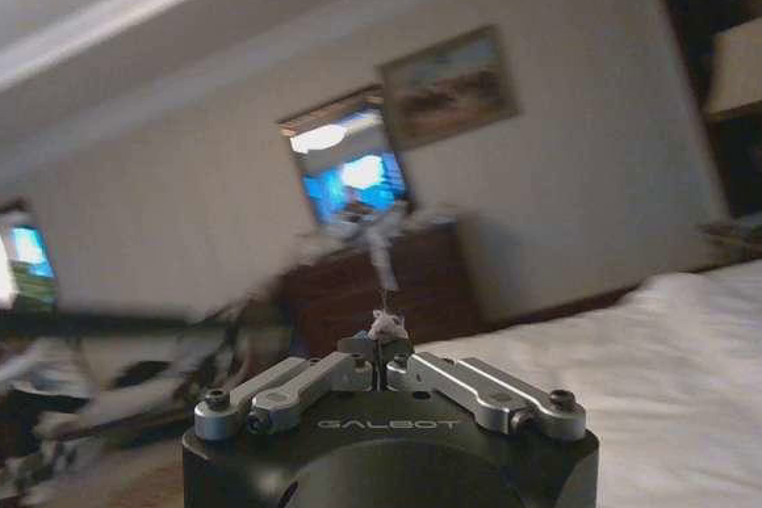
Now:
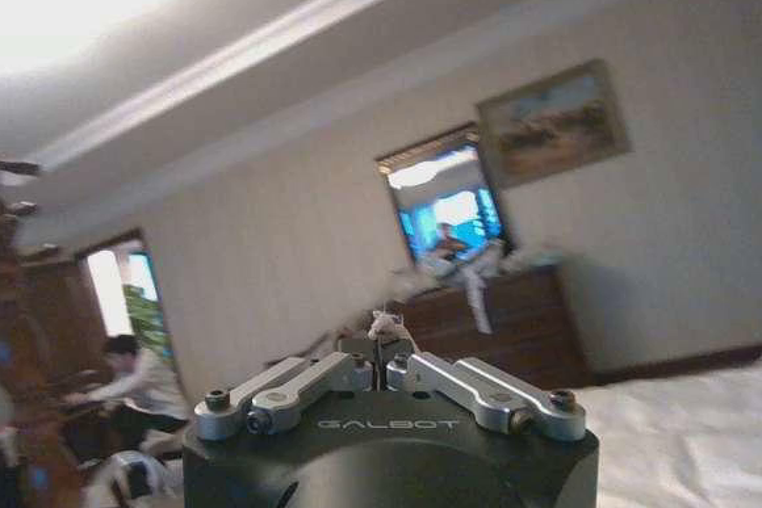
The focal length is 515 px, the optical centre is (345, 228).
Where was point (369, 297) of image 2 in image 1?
[276, 261]
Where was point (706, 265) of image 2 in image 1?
[584, 220]
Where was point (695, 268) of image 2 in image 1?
[575, 222]
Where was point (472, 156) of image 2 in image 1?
[375, 119]
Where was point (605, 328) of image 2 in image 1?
[498, 281]
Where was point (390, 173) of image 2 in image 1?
[293, 136]
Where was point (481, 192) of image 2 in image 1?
[385, 155]
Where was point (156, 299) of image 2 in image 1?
[50, 275]
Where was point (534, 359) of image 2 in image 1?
[435, 313]
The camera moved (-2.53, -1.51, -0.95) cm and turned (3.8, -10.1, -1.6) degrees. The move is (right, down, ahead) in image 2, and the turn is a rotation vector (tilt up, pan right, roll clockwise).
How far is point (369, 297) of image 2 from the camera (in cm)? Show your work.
Match in image 1: (276, 261)
Lens distortion: small
Corrected for the turn = (276, 261) rotated by (-3.8, 10.1, 1.6) degrees = (366, 294)
Parallax in x = 366 - 369 = -3 px, too small to triangulate
Depth by eye ≈ 388.1 cm
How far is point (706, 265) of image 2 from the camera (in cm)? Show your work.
Match in image 1: (584, 220)
Lens distortion: small
Corrected for the turn = (584, 220) rotated by (-3.8, 10.1, 1.6) degrees = (706, 264)
Parallax in y = 264 - 265 = -1 px, too small to triangulate
Depth by eye ≈ 306.5 cm
